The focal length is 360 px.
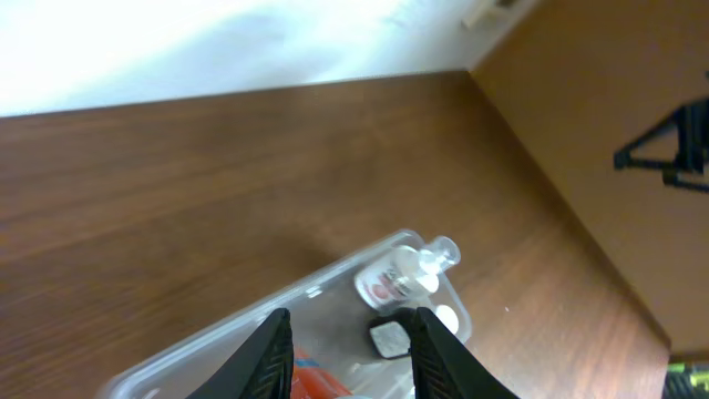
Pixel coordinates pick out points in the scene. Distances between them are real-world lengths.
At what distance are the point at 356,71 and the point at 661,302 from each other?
826mm

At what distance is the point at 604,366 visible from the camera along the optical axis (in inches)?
24.85

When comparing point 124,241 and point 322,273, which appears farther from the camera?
point 322,273

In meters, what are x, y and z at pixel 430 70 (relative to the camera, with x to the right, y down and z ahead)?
(0.171, -0.299, 0.827)

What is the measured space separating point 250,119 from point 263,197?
0.416ft

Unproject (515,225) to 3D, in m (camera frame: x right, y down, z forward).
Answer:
(0.315, 0.050, 0.707)

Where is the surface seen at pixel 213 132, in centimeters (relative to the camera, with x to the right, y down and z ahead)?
(-18.4, -8.7, 46.2)

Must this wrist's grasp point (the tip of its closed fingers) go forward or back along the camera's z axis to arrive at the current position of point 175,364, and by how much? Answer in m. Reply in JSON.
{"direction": "forward", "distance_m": 0.227}

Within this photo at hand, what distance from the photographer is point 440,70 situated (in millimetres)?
856

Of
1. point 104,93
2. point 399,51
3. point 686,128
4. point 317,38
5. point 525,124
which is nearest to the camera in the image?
point 686,128

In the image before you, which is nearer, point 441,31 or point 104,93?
point 104,93

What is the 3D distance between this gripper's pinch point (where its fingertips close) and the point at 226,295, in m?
0.316

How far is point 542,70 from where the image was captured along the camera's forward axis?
0.832 m

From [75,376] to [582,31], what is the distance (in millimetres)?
986

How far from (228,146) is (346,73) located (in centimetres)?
27.5

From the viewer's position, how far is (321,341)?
40.0cm

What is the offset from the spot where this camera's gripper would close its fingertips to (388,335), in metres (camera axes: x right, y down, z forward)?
(0.036, 0.115, 0.300)

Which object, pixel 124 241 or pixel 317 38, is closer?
pixel 124 241

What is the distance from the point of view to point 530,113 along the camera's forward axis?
87.6cm

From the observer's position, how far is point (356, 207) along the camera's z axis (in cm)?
52.1

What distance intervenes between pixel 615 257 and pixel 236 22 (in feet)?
2.995

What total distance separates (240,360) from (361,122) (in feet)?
1.904

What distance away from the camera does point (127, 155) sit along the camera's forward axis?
392 millimetres

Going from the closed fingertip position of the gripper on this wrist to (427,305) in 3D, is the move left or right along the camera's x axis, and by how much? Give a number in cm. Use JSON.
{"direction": "right", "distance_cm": 8.0}

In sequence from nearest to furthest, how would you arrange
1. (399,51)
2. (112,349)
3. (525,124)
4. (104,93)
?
(112,349) < (104,93) < (399,51) < (525,124)

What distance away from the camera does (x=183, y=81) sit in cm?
43.8

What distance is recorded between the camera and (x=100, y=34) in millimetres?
328
